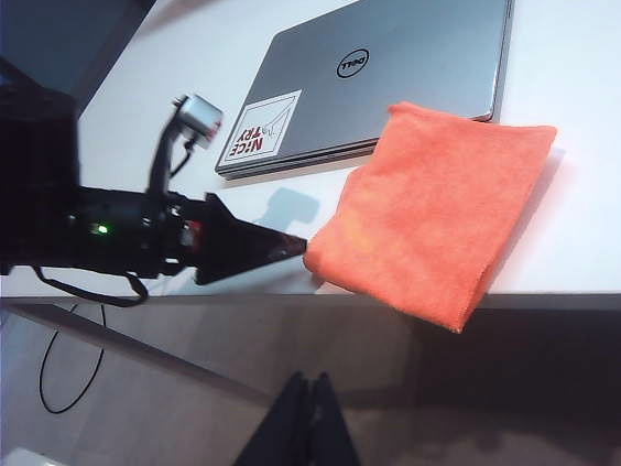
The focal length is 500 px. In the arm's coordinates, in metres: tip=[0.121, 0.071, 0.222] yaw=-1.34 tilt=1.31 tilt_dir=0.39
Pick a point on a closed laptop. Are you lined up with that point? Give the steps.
Closed laptop: at (384, 60)
Going straight down, the gripper lands: below the picture
Gap right in the picture ≈ -0.075 m
Gap up in the picture ≈ 0.401 m
Picture right, in the arm's axes = (cos(yaw), sin(yaw)) = (cos(-1.34), sin(-1.34)) = (0.229, -0.973)
Picture up, in the arm's axes = (-sin(yaw), cos(yaw)) = (0.973, 0.229)
Move = gap right · picture right + gap up · picture up = -0.075 · (0.229, -0.973) + 0.401 · (0.973, 0.229) = (0.373, 0.165) m
Target = tip + move = (0.121, 0.071) + (0.373, 0.165) = (0.494, 0.236) m
Length of the move = √(0.373² + 0.165²) = 0.408 m
Lined up (within 0.02 m)? 0.408 ≥ 0.02, so no
